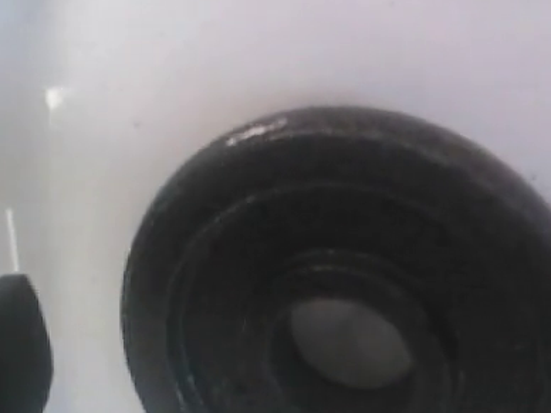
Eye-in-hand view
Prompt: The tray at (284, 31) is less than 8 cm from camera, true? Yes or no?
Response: no

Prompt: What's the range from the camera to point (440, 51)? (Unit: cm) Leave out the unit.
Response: 11.6

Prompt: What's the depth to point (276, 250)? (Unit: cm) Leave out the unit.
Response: 12.1

